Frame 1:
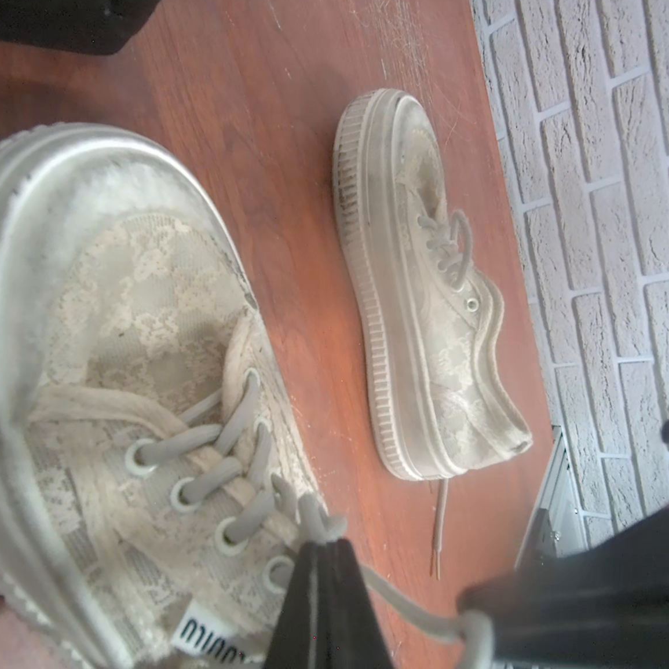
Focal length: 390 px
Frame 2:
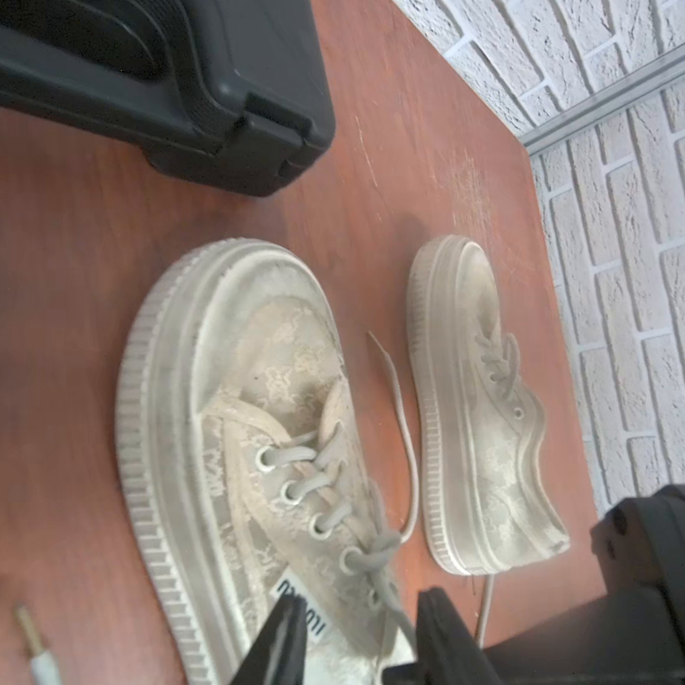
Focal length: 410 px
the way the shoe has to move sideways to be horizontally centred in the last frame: left.
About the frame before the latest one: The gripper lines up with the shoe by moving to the right.
